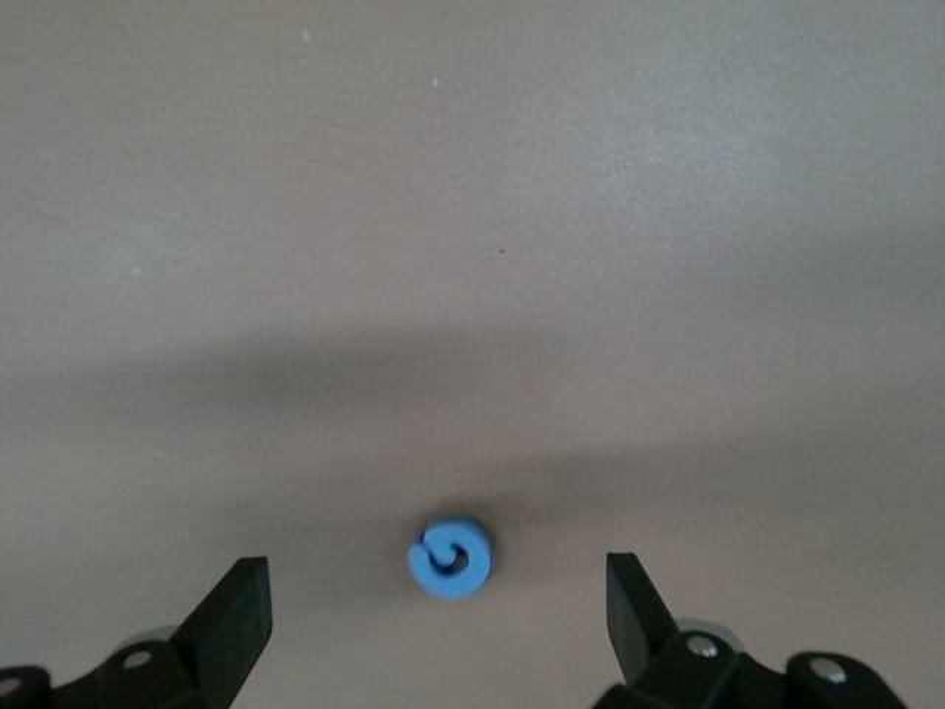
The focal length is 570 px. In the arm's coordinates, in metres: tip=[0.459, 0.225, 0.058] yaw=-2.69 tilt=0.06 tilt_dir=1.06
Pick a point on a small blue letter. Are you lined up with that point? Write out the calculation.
Small blue letter: at (449, 556)
Going straight down, the gripper lands at: (455, 481)
Error right in the image ≈ -0.003 m
Error up in the image ≈ -0.029 m
Image right, in the arm's axes = (cos(yaw), sin(yaw)) = (cos(-2.69), sin(-2.69)) = (-0.900, -0.436)
Image up, in the arm's axes = (-sin(yaw), cos(yaw)) = (0.436, -0.900)
Move = error right × image right + error up × image up = -0.003 × (-0.900, -0.436) + (-0.029) × (0.436, -0.900) = (-0.010, 0.027) m
New position = tip + move = (0.459, 0.225) + (-0.010, 0.027) = (0.449, 0.252) m
Length of the move = √((-0.010)² + 0.027²) = 0.029 m
Lined up (within 0.02 m)? 0.029 ≥ 0.02, so no
